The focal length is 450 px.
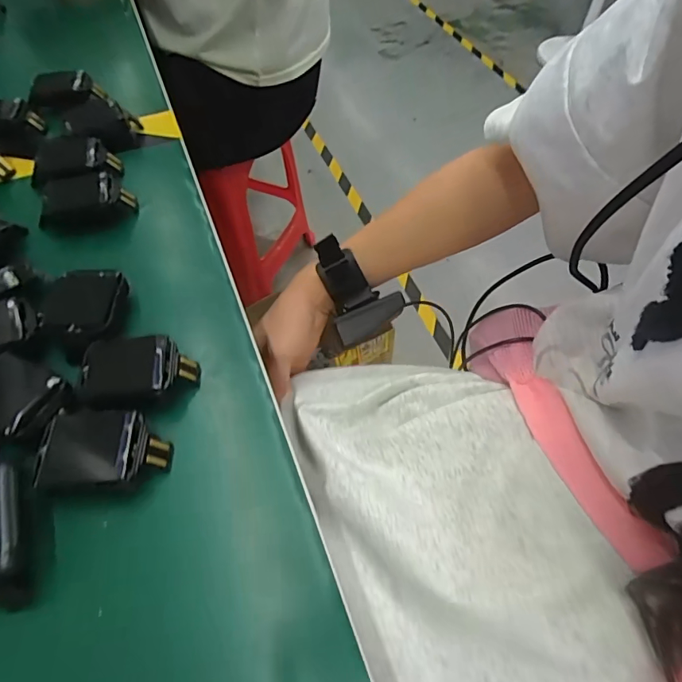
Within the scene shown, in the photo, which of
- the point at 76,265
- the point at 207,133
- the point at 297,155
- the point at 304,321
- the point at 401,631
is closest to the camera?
the point at 76,265

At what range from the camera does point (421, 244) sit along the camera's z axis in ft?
1.307

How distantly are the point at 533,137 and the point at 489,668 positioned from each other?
0.330 m

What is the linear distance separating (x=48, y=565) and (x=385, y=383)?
274mm

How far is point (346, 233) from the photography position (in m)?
1.615

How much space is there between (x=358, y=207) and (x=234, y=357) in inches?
49.25

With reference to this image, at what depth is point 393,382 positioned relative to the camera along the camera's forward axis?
38.8cm

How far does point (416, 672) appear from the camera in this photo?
27.4 cm

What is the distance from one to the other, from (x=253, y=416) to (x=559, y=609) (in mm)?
205

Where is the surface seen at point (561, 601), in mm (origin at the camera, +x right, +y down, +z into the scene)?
(122, 144, 251)

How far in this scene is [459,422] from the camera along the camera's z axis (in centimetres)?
33.9

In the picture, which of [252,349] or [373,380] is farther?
[373,380]

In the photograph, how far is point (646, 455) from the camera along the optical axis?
0.784ft

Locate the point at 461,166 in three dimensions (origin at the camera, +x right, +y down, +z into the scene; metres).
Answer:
(0.097, -0.141, 0.366)

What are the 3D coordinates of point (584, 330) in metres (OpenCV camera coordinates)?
(0.179, -0.008, 0.334)

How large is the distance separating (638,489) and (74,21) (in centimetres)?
66.9

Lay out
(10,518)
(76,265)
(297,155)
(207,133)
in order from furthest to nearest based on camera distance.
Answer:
(297,155)
(207,133)
(76,265)
(10,518)

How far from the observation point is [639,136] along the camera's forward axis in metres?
0.259

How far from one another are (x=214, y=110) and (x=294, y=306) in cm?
53.0

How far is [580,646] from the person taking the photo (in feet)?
0.808

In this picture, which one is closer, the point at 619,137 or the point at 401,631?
the point at 619,137

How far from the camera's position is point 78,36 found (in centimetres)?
50.9
